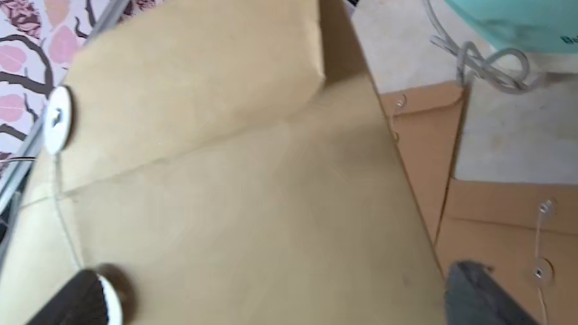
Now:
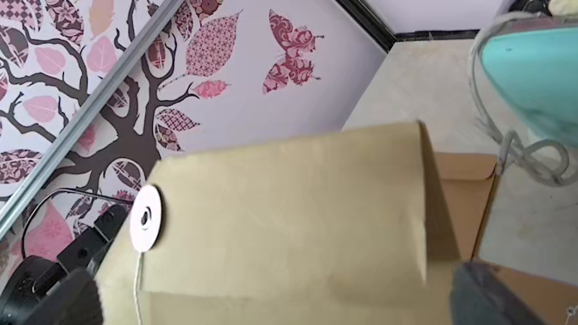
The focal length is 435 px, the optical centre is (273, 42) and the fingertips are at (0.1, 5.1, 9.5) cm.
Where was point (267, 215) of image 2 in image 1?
[172, 73]
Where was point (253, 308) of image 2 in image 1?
[172, 177]
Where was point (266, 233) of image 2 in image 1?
[172, 91]
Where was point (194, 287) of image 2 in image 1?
[109, 170]
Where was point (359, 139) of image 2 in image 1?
out of view
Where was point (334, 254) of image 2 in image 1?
[236, 86]
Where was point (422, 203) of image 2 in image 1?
[315, 5]
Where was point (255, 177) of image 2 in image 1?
[159, 40]
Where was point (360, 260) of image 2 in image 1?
[261, 82]
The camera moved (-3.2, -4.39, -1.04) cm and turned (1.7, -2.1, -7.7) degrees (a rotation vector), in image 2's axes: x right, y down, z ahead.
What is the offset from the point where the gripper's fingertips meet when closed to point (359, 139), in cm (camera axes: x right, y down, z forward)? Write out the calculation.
In image 1: out of view, so can't triangulate
Depth ≈ 13.9 cm
Right of the camera ≈ 2.8 cm
Down from the camera ≈ 2.9 cm
From the fingertips = (right, down, depth) − fingertips = (2.8, 2.9, 13.9) − (0.1, 5.1, 9.5) = (2.7, -2.2, 4.4) cm
Between the fingers? no
